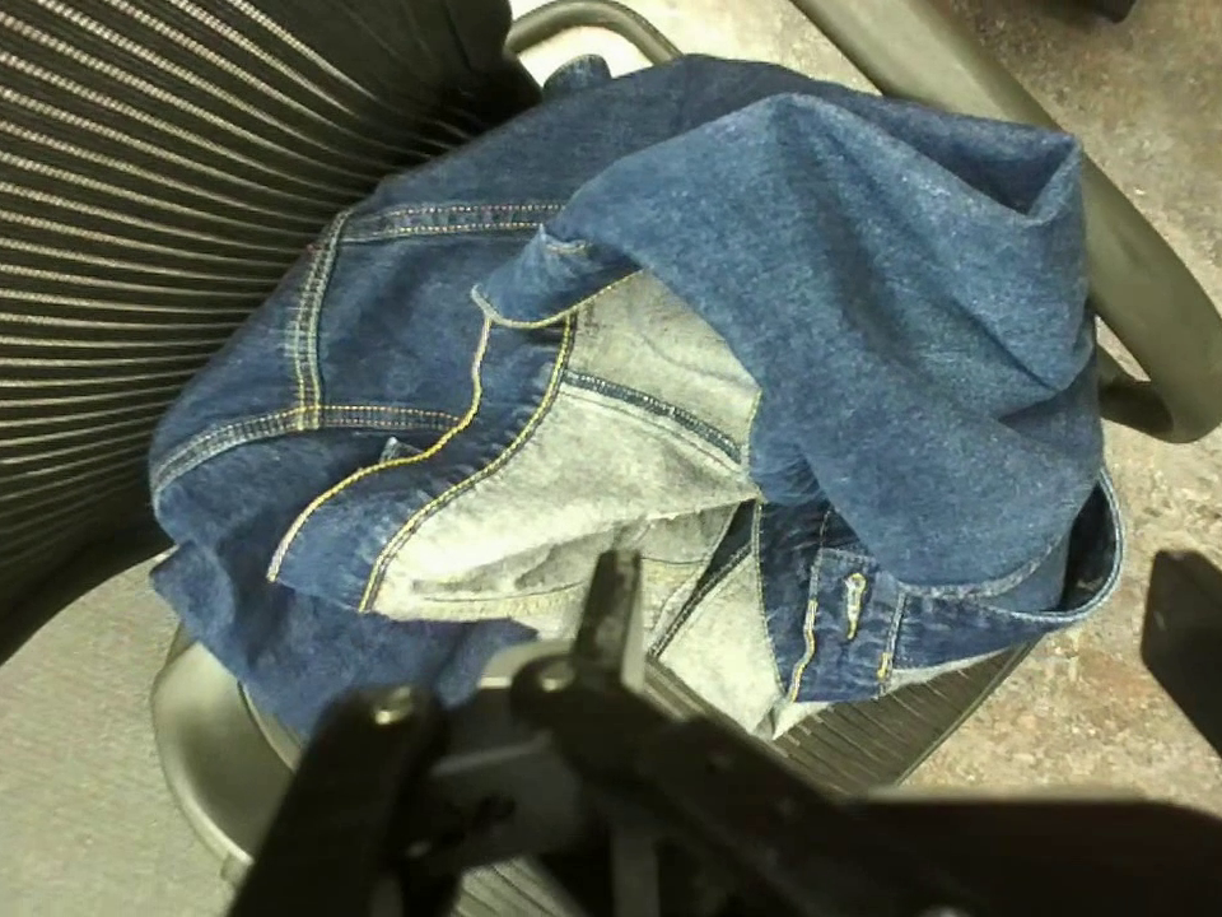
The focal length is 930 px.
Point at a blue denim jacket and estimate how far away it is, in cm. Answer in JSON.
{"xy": [908, 293], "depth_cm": 29.3}
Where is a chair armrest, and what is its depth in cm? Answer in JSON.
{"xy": [1175, 368], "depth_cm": 32.6}
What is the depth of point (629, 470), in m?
0.367
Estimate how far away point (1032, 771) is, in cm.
105.8
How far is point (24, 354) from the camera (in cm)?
35.0
